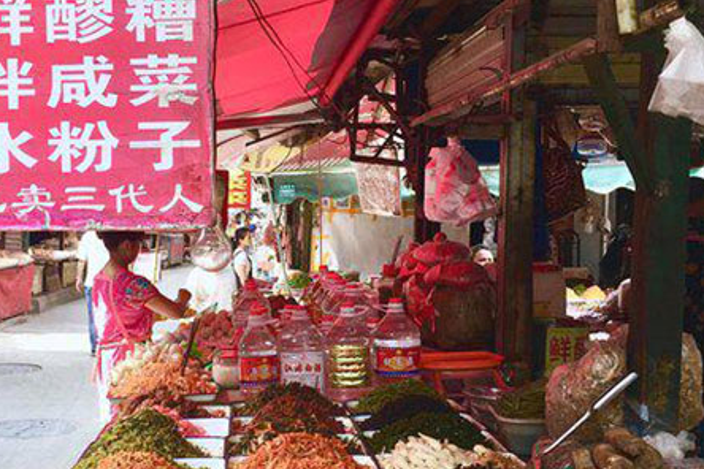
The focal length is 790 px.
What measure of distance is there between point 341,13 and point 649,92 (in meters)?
2.19

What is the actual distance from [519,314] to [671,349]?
1.94m

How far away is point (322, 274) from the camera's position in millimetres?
8819

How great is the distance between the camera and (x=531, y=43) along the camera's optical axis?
4056mm

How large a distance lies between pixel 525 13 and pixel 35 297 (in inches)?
717

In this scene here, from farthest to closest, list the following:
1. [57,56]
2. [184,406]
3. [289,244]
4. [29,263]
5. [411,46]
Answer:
[289,244]
[29,263]
[411,46]
[184,406]
[57,56]

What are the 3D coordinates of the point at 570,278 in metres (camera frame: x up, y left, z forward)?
(-0.62, -3.08, 11.40)

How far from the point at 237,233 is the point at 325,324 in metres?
9.44

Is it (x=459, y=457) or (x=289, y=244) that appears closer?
(x=459, y=457)

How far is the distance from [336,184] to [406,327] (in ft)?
26.8

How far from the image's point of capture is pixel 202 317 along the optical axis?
6065 millimetres

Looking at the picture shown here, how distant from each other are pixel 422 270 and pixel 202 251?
3.44 metres

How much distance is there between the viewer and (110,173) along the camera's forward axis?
2.24 meters

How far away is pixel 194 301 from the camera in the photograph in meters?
10.8

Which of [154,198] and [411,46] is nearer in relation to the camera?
[154,198]

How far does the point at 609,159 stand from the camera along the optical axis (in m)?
11.9

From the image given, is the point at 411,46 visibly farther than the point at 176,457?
Yes

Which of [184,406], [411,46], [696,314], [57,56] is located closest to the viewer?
[57,56]

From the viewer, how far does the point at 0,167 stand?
223cm

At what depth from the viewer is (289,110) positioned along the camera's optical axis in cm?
851

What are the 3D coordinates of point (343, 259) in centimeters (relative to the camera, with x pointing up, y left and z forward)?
(-47, 18, 1516)

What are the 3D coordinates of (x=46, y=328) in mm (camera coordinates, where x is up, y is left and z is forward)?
(-1977, 6389, 16167)

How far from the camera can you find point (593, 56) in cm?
244
